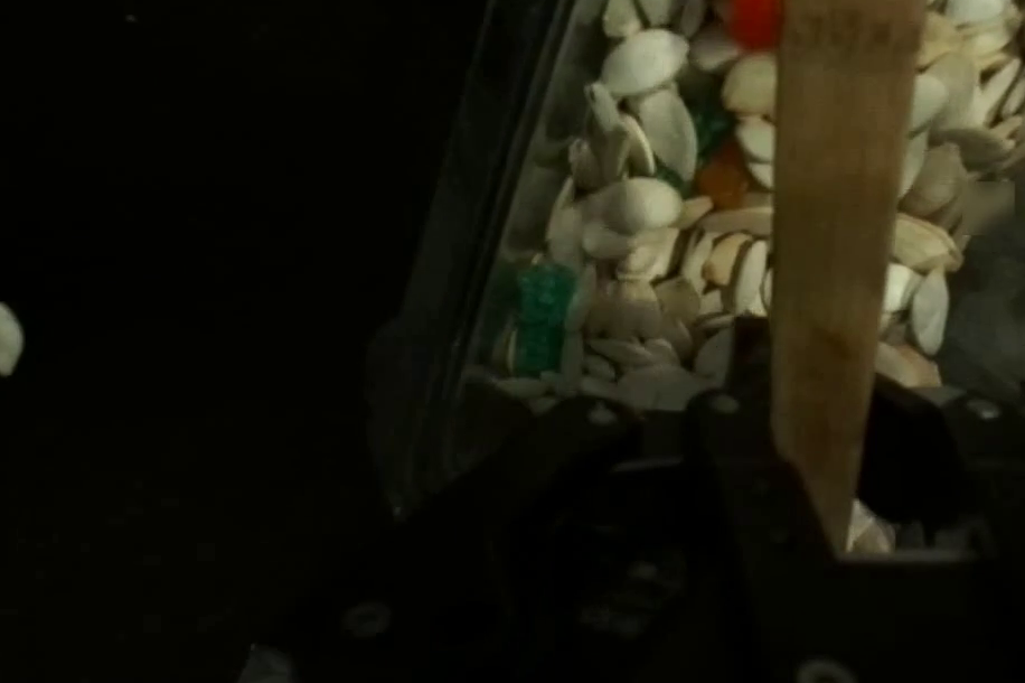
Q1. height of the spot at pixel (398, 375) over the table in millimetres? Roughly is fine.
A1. 64

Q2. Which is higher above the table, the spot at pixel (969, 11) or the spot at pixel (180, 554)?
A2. spot at pixel (969, 11)

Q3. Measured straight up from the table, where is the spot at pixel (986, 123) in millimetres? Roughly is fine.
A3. 21

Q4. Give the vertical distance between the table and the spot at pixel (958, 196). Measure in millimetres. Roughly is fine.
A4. 25

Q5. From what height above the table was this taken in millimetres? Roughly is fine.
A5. 213

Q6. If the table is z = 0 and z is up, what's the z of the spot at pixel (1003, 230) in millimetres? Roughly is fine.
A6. 28

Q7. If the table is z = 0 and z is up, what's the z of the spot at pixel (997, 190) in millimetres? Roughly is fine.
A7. 23

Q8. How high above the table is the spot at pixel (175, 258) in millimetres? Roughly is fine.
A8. 0

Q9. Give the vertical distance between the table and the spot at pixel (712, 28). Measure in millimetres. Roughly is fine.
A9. 30

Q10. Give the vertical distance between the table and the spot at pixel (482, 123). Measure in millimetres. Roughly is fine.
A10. 61

